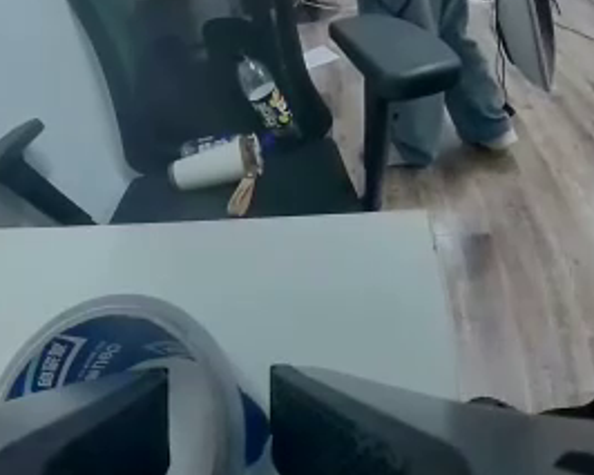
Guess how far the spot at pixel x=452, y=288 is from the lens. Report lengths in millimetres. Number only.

921

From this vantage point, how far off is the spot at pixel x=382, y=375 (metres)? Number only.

0.129

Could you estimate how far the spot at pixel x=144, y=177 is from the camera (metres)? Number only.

0.715

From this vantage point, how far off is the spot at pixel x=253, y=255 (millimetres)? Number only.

168

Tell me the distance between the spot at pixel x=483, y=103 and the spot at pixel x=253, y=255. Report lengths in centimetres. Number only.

119.7

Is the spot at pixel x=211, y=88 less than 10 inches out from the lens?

no

